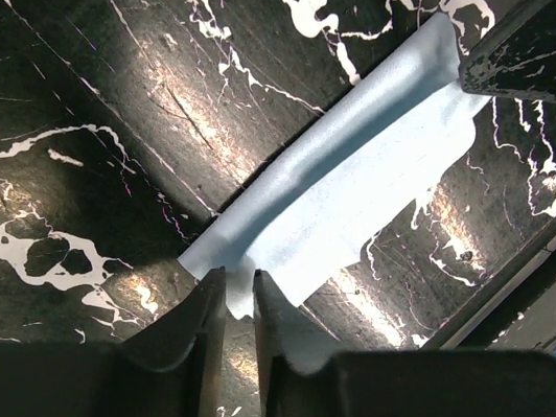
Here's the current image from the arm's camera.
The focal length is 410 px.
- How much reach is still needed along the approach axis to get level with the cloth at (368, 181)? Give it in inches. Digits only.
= 1.7
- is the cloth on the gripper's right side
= yes
